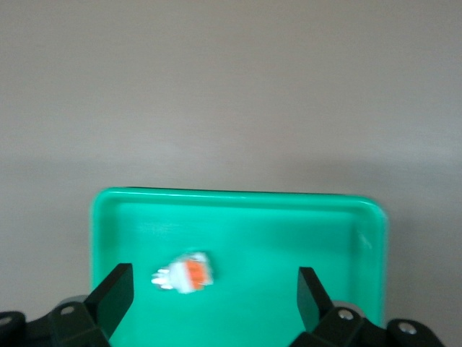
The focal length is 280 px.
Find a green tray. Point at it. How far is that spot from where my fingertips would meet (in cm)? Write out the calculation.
Where the fingertips would meet: pixel (215, 282), depth ≈ 16.4 cm
Green tray: pixel (257, 236), depth ≈ 33.7 cm
Forward = object depth − fingertip depth = 33.7 − 16.4 = 17.3 cm
Right of the fingertips ≈ 3.9 cm
Down from the fingertips ≈ 1.0 cm
Straight-line distance = √(forward² + right² + down²) = √(17.3² + 3.9² + 1.0²) = 17.8 cm
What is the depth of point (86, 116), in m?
0.355
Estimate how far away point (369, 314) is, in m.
0.311
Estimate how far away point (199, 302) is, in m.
0.349
